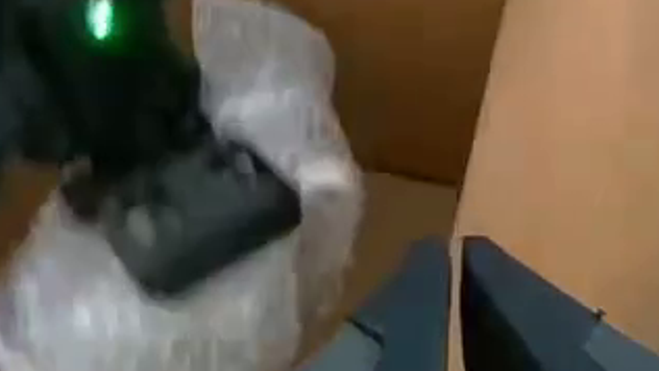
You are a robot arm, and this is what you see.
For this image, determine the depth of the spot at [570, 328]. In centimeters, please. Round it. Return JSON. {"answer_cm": 7}
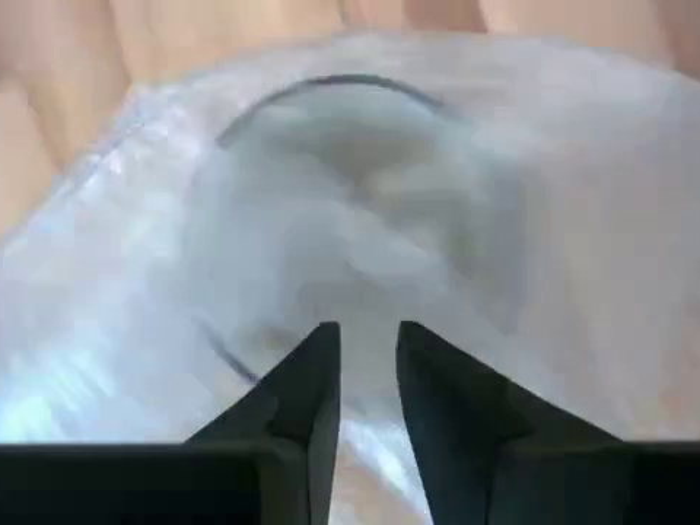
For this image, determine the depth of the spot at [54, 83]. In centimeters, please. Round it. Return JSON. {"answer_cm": 25}
